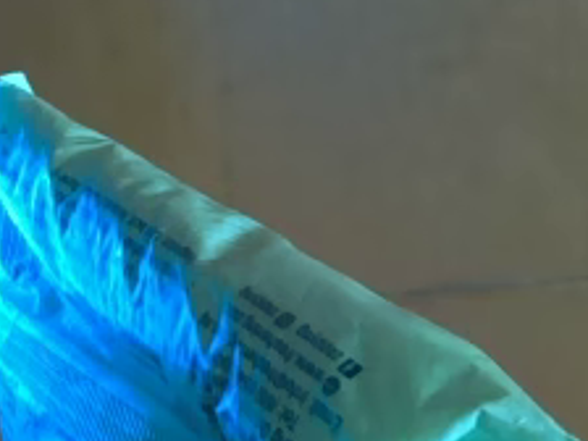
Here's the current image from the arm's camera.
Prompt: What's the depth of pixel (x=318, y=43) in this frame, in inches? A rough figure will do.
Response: 9 in

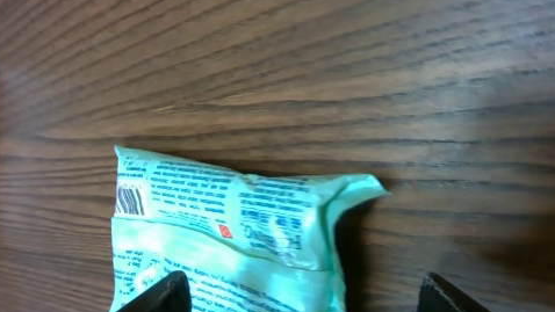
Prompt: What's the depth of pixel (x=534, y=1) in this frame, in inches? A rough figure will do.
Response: 4 in

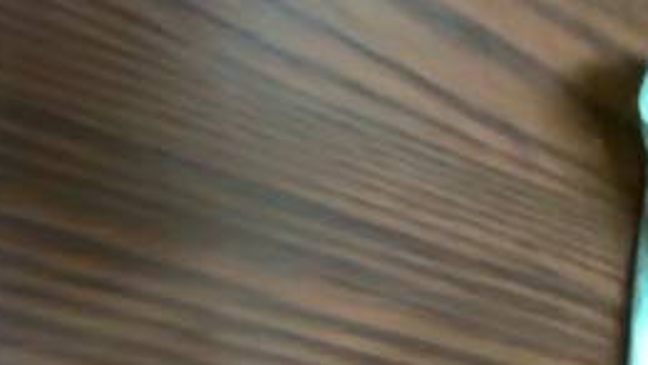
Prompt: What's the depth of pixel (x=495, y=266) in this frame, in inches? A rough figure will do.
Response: 5 in

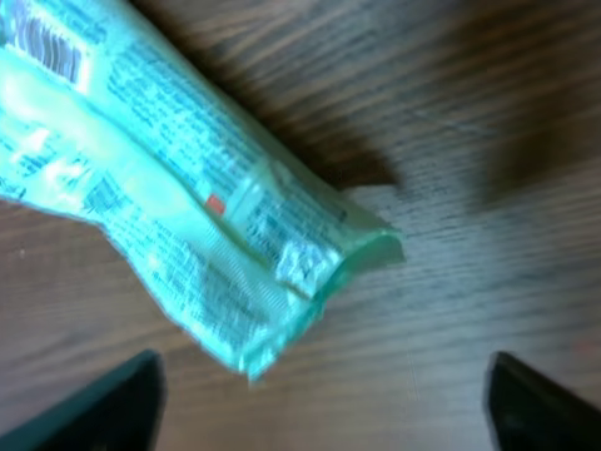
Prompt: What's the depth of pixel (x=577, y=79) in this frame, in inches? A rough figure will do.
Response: 4 in

